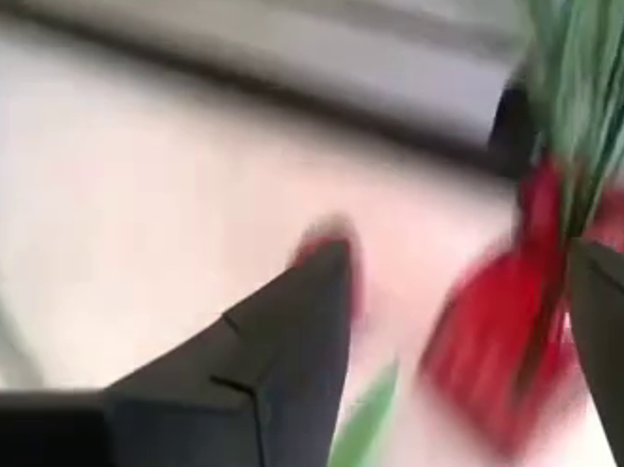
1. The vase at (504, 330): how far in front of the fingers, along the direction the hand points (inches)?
3.4 in
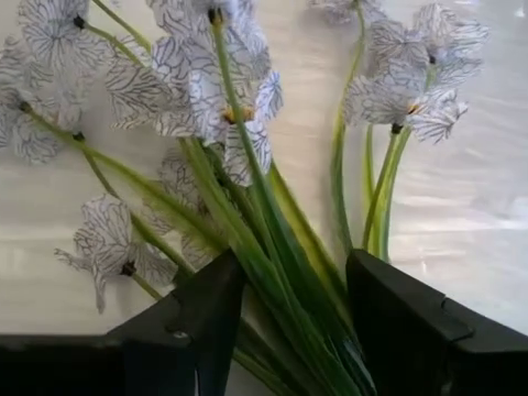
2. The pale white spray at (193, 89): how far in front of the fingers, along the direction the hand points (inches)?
0.3 in
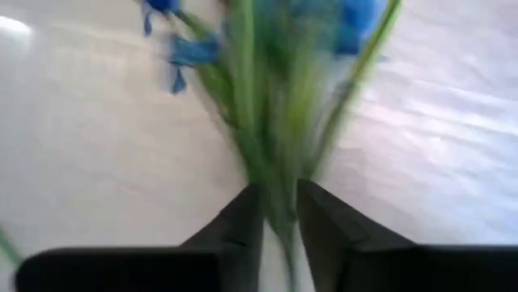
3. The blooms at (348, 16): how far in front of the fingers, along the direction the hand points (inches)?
3.5 in
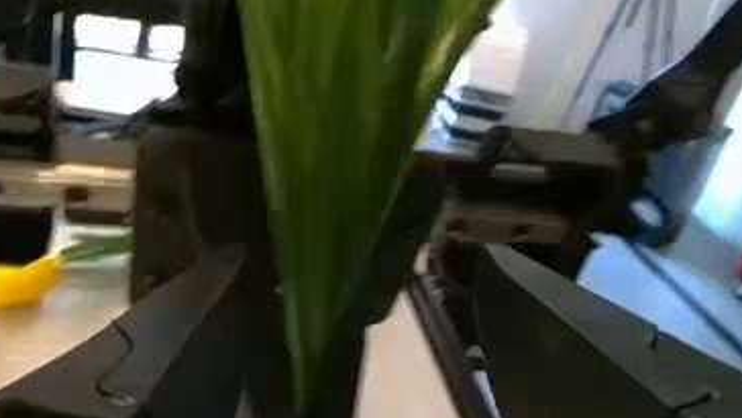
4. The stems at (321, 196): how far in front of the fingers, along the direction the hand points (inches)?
0.5 in
